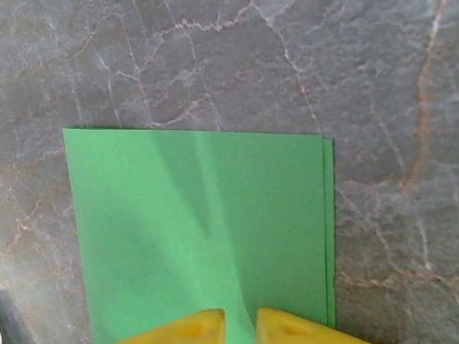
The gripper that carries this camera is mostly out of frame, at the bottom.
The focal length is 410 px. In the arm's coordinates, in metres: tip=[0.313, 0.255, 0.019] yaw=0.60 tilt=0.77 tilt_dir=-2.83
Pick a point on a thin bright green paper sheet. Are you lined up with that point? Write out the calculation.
Thin bright green paper sheet: pixel (195, 221)
Where the gripper would land if it went straight down: (250, 324)
Gap right in the image ≈ -0.017 m
Gap up in the image ≈ 0.021 m
Image right, in the arm's axes = (cos(yaw), sin(yaw)) = (cos(0.60), sin(0.60)) = (0.825, 0.565)
Image up, in the arm's axes = (-sin(yaw), cos(yaw)) = (-0.565, 0.825)
Move = gap right × image right + gap up × image up = -0.017 × (0.825, 0.565) + 0.021 × (-0.565, 0.825) = (-0.026, 0.008) m
Target = tip + move = (0.313, 0.255) + (-0.026, 0.008) = (0.287, 0.263) m
Distance to move = √((-0.026)² + 0.008²) = 0.027 m
Lined up (within 0.02 m)? 0.027 ≥ 0.02, so no
